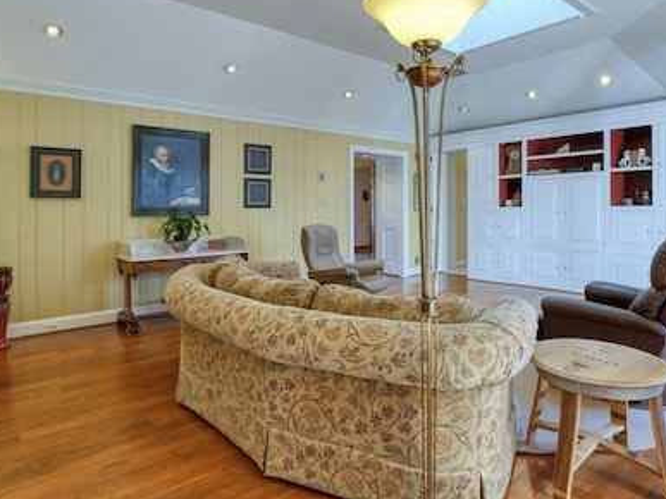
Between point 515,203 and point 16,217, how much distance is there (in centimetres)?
626

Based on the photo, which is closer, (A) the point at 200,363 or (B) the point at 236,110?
(A) the point at 200,363

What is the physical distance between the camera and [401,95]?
653 cm

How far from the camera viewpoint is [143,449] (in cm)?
251

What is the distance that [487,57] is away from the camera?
203 inches

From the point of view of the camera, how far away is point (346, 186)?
22.9ft

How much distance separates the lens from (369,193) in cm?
1089

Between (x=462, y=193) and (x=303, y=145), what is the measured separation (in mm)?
3616

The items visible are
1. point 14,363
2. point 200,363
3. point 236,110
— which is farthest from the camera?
point 236,110

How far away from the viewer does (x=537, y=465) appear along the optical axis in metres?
2.20

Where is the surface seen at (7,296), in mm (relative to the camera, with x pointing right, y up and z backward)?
(-2792, -377, -4316)

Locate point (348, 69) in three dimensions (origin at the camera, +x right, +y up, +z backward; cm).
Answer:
(22, 230, -562)

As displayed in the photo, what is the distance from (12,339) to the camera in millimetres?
4598

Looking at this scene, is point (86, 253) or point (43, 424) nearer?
point (43, 424)

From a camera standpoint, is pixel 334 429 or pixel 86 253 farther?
pixel 86 253

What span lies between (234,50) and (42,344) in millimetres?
3325

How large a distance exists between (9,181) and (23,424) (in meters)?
2.69

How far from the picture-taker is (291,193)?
21.2 feet

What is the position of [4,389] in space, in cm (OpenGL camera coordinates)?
(-216, -90, -337)

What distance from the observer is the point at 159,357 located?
4007mm

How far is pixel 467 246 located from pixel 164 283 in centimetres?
488

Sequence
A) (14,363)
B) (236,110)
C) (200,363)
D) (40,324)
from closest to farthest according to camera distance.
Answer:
1. (200,363)
2. (14,363)
3. (40,324)
4. (236,110)

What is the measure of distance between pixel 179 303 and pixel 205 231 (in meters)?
3.07
